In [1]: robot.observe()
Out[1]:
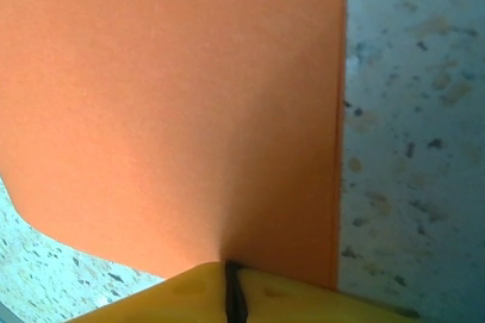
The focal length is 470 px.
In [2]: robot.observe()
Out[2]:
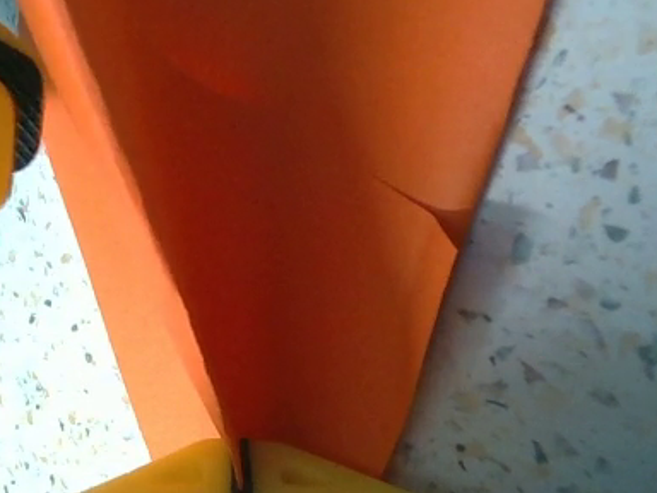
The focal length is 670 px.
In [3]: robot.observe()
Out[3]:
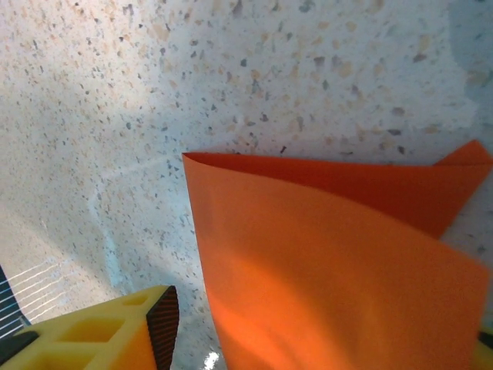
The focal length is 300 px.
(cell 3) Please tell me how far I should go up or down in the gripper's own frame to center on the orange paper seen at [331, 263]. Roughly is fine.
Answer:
up by 2 cm
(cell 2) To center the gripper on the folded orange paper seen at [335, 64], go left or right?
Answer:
right
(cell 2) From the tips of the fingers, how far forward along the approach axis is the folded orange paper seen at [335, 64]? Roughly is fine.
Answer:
approximately 1 cm
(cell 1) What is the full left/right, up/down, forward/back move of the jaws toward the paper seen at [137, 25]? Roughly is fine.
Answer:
left by 2 cm, then up by 5 cm, then forward by 0 cm
